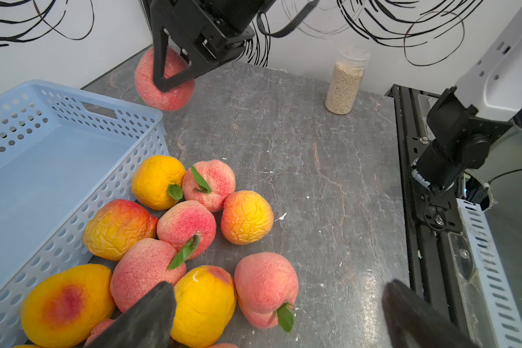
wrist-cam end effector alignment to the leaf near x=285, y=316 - right 0.7 centimetres, down 12.2 centimetres
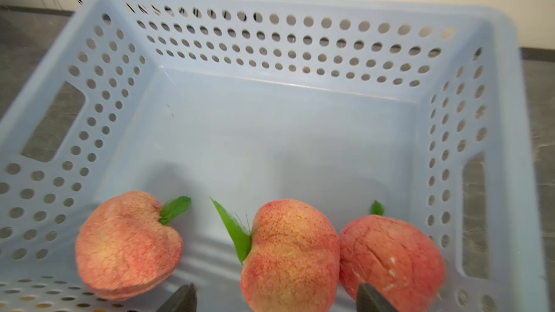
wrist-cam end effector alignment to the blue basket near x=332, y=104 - right 5.8 centimetres, up 5.4 centimetres
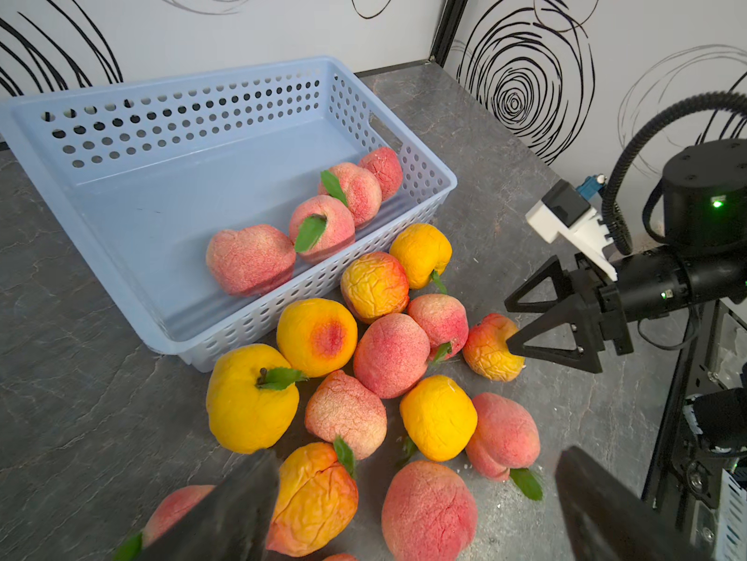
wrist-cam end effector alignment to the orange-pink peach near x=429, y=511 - right 1.0 centimetres, down 14.7 centimetres
